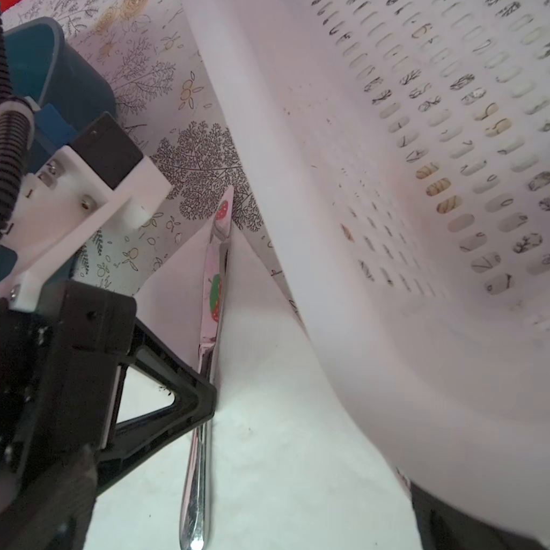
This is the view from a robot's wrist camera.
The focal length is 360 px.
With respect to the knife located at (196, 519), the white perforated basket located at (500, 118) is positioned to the right in the frame.
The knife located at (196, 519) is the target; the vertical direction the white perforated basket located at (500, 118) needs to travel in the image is down.
